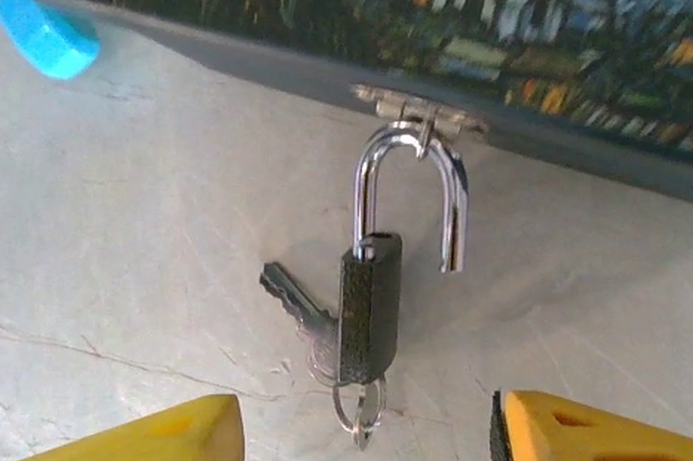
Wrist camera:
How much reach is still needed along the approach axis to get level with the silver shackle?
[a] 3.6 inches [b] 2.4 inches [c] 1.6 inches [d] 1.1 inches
c

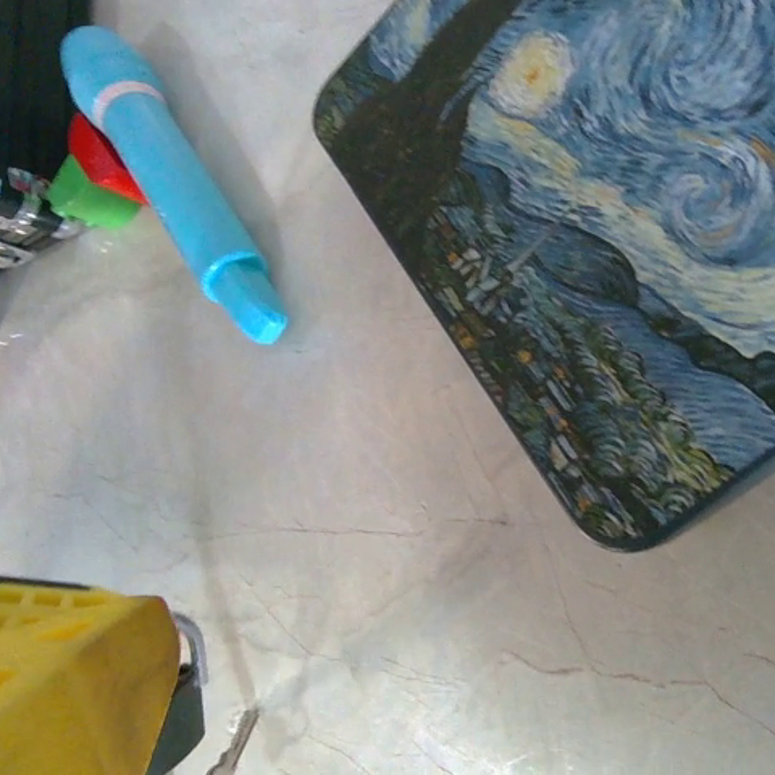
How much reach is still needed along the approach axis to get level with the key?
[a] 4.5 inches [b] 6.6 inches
a

